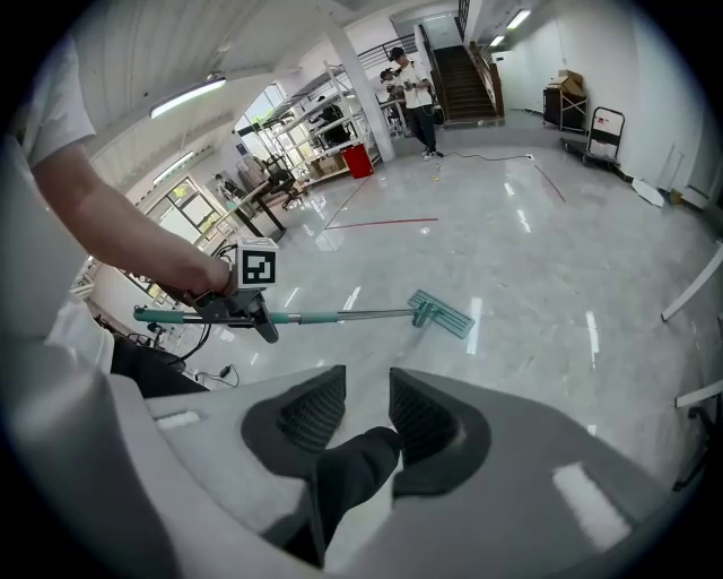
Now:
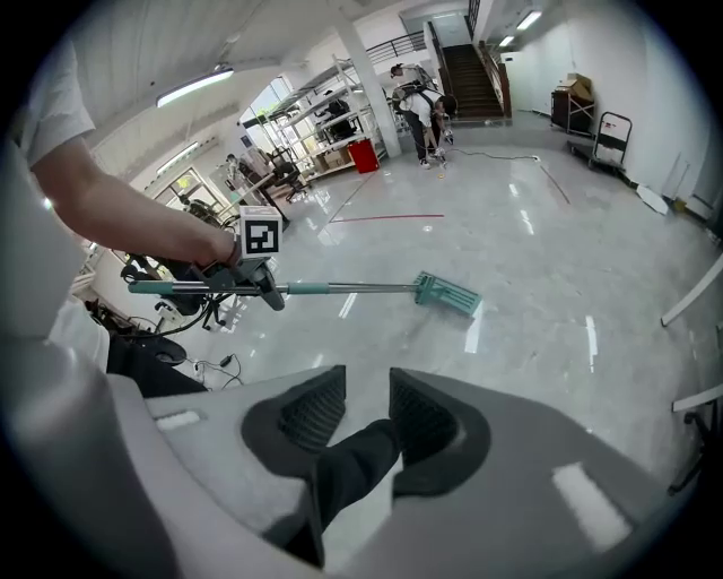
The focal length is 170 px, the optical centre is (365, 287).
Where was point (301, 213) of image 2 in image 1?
[297, 220]
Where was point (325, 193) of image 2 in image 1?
[321, 199]
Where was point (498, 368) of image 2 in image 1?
[496, 372]
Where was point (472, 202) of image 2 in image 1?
[467, 205]
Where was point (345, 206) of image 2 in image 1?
[340, 211]
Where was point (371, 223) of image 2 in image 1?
[366, 229]
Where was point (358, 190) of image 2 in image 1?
[353, 195]
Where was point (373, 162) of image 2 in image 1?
[367, 167]
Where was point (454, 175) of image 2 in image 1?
[448, 178]
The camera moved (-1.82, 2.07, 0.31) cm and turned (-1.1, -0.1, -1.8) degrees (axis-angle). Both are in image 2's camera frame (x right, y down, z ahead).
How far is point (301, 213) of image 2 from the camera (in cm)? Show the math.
In image 1: (297, 220)
Lens distortion: small
Without the rotation = (297, 220) rotated by (1.1, 0.1, 1.8) degrees = (299, 214)
Parallax in x = 299 - 301 = -2 px, too small to triangulate
Estimated depth ≈ 227.1 cm
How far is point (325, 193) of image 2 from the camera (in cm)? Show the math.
In image 1: (321, 199)
Lens distortion: too large to triangulate
Estimated depth ≈ 237.3 cm
